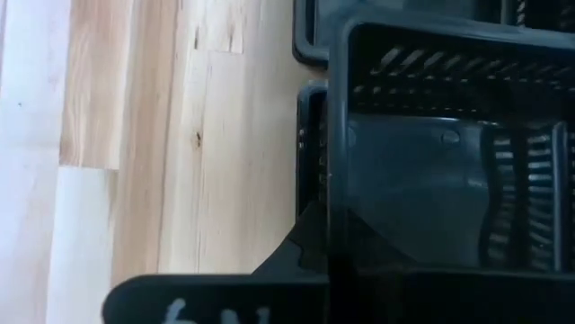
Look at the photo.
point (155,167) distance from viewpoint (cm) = 22.7
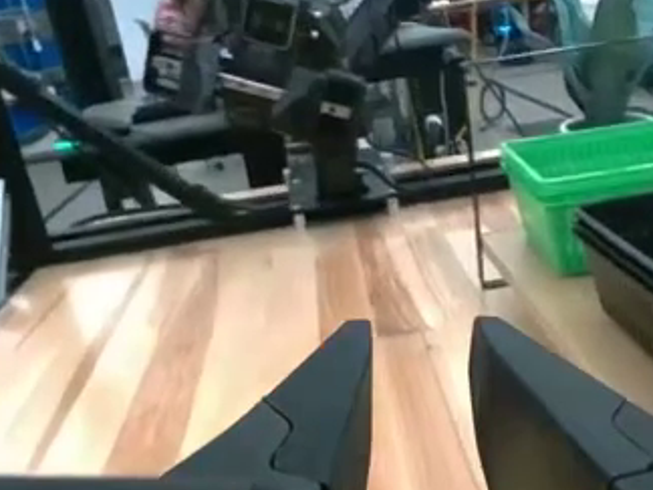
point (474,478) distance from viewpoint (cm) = 33.3
